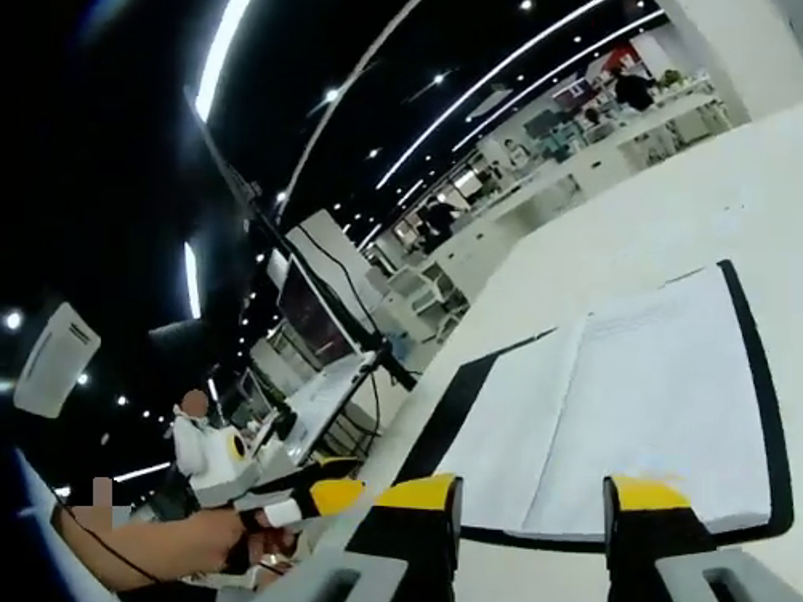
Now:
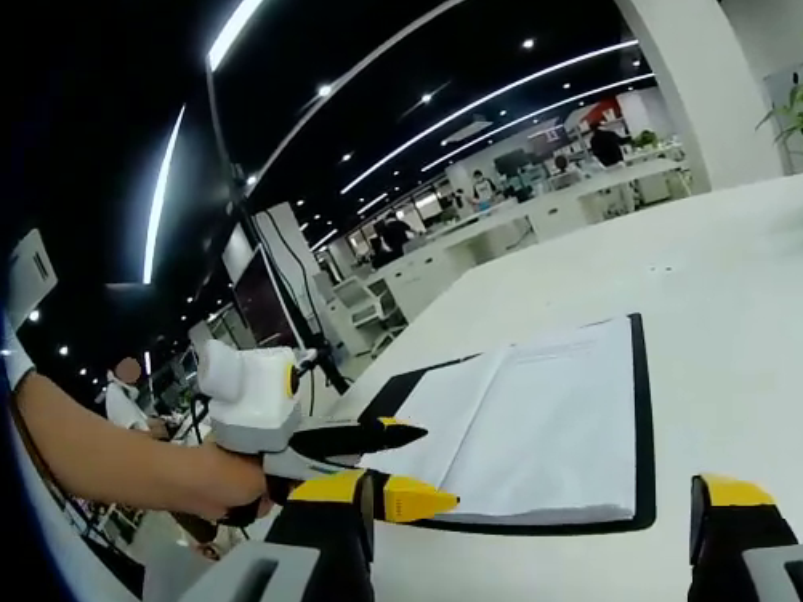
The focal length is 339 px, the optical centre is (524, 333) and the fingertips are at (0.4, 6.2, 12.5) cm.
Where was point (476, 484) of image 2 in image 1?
[580, 488]
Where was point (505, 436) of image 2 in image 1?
[606, 424]
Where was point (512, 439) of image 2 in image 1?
[614, 428]
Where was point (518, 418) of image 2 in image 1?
[617, 401]
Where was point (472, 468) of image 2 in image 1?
[572, 466]
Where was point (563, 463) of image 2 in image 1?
[684, 448]
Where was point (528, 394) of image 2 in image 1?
[622, 370]
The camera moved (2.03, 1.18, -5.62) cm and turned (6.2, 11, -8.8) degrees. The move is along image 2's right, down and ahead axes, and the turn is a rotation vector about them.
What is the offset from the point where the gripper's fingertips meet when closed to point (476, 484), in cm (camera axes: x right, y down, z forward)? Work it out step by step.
Match in image 1: (580, 488)
Lens distortion: small
Corrected for the turn = (580, 488) rotated by (-6.2, -11, 8.8) degrees = (487, 536)
Disparity in y = 536 - 484 = 52 px
Pixels from centre = 536 - 333 = 203 px
Depth = (focal length · move down - pixels from centre · move ahead) / disparity = (339 · 1.18 - 203 · (-5.62)) / 52 = (400.02 - (-1140.86)) / 52 = 1540.88 / 52 = 29.6 cm
Right of the camera ≈ -4.6 cm
Down from the camera ≈ 14.3 cm
Offset = (right, down, depth) - fingertips = (-4.6, 14.3, 29.6) - (0.4, 6.2, 12.5) = (-5.0, 8.1, 17.1) cm
Between the fingers? no
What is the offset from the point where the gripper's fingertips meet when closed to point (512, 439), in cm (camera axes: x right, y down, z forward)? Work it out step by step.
Match in image 1: (614, 428)
Lens distortion: small
Corrected for the turn = (614, 428) rotated by (-6.2, -11, 8.8) degrees = (531, 474)
Disparity in y = 474 - 439 = 35 px
Pixels from centre = 474 - 333 = 141 px
Depth = (focal length · move down - pixels from centre · move ahead) / disparity = (339 · 1.18 - 141 · (-5.62)) / 35 = (400.02 - (-792.42)) / 35 = 1192.44 / 35 = 34.1 cm
Right of the camera ≈ -1.3 cm
Down from the camera ≈ 11.0 cm
Offset = (right, down, depth) - fingertips = (-1.3, 11.0, 34.1) - (0.4, 6.2, 12.5) = (-1.7, 4.8, 21.6) cm
Between the fingers? no
